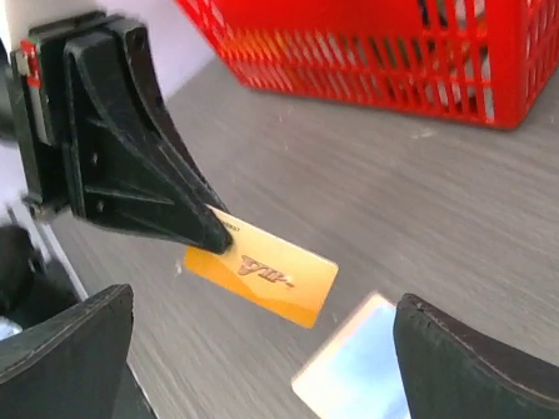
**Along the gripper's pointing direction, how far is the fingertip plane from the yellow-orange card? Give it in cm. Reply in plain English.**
Estimated 7.5 centimetres.

